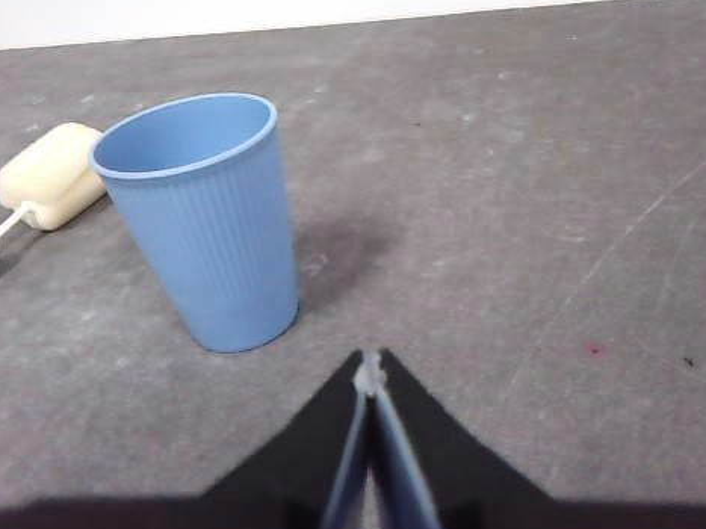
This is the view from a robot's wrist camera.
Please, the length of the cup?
The longest side of the cup is approximately 118mm.
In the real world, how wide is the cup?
Width-wise, the cup comes in at 68mm.
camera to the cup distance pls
Looking through the camera, the cup is about 254mm away.
